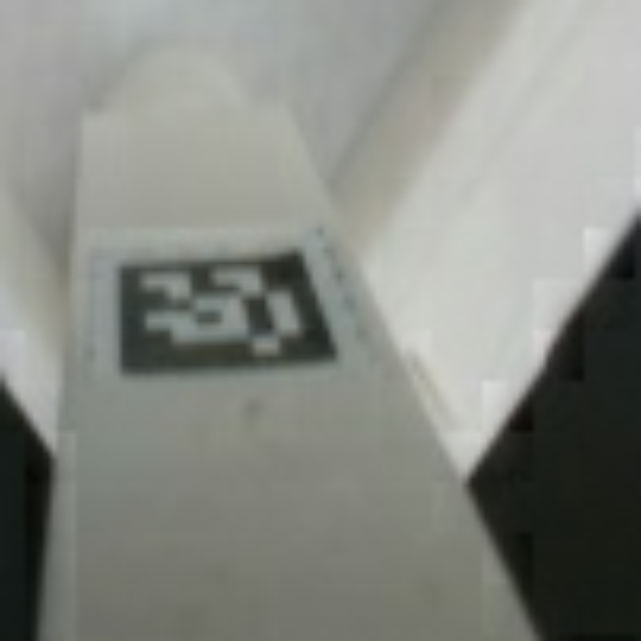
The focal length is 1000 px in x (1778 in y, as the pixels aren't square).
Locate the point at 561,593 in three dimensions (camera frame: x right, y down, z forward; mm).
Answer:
(48, 30, 212)

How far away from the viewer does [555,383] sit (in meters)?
0.202

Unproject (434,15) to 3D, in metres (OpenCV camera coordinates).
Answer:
(0.020, -0.030, 0.178)

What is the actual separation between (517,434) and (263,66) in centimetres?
6.6

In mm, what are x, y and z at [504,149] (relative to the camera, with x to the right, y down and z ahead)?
(28, -15, 159)

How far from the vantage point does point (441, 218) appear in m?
0.161

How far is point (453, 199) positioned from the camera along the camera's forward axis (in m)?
0.161

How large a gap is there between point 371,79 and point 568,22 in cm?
3.5

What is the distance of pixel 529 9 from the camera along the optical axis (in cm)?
16.2

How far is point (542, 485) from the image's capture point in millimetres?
206

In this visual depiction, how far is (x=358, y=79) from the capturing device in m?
0.179

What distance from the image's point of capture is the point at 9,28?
0.165m

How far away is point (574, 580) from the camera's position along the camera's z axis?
21.2 centimetres

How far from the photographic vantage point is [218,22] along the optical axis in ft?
0.566
